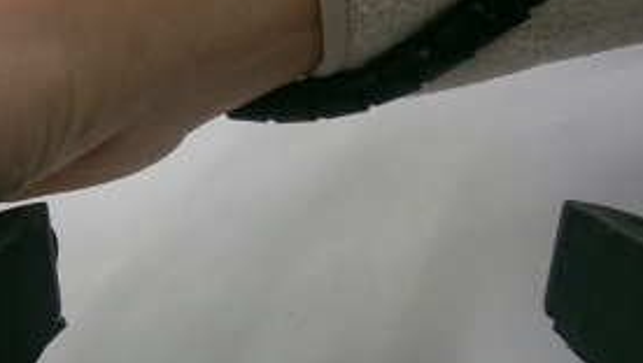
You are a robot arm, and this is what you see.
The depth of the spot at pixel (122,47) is 7.0 centimeters.
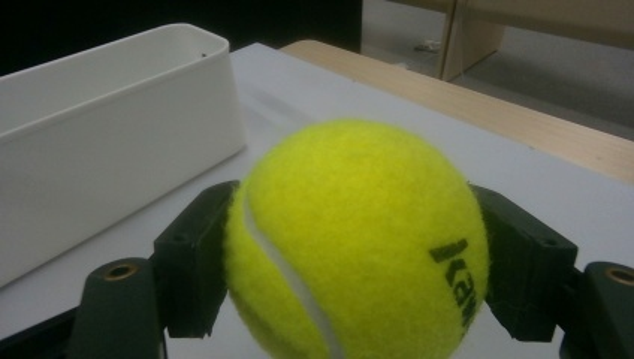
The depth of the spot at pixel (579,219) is 22.2 centimeters.
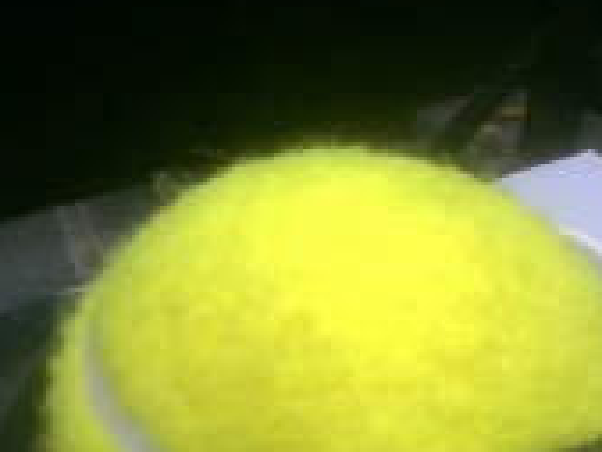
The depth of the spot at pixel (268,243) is 6.5 centimeters.
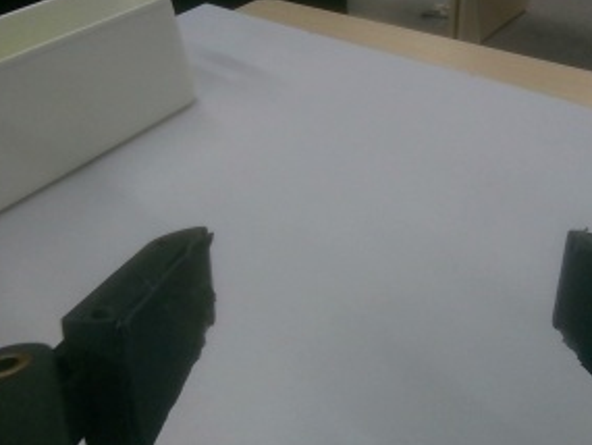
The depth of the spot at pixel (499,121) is 33.8 centimeters.
